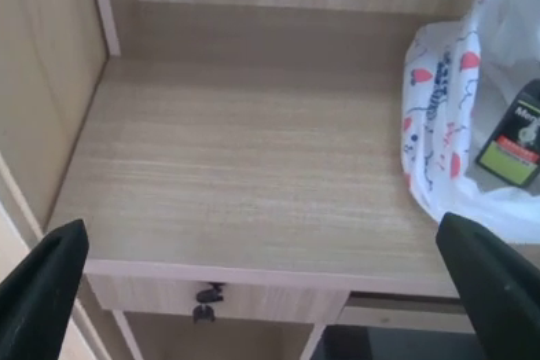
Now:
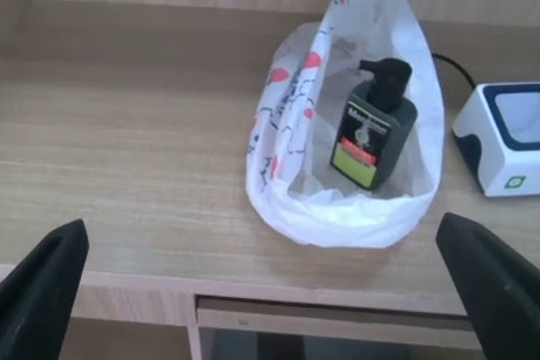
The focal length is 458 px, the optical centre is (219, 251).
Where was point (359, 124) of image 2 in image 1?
[526, 123]
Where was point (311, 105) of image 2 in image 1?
[472, 104]
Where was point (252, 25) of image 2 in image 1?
[363, 25]
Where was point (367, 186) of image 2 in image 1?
[520, 183]
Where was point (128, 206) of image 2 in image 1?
[288, 206]
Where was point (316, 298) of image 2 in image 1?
hidden
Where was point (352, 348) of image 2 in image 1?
[419, 346]
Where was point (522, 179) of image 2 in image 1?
out of view
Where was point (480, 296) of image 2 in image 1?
on the gripper
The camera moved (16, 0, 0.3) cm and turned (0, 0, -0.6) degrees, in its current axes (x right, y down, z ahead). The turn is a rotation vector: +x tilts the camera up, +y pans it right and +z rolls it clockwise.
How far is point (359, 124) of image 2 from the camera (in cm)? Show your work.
In image 1: (526, 123)
Lens distortion: small
Without the rotation = (526, 123) rotated by (0, 0, 0.6) degrees = (527, 126)
Disparity in x = 527 - 359 = 168 px
Pixels from centre = 527 - 219 = 308 px
Depth = (focal length * move right - pixels from centre * move ahead) / disparity = (458 * 16 - 308 * 0.3) / 168 = (7328 - 92.4) / 168 = 7235.6 / 168 = 43.1 cm
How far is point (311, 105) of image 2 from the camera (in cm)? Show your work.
In image 1: (472, 104)
Lens distortion: small
Without the rotation = (472, 104) rotated by (0, 0, 0.6) degrees = (474, 107)
Disparity in x = 474 - 311 = 163 px
Pixels from centre = 474 - 219 = 255 px
Depth = (focal length * move right - pixels from centre * move ahead) / disparity = (458 * 16 - 255 * 0.3) / 163 = (7328 - 76.5) / 163 = 7251.5 / 163 = 44.5 cm
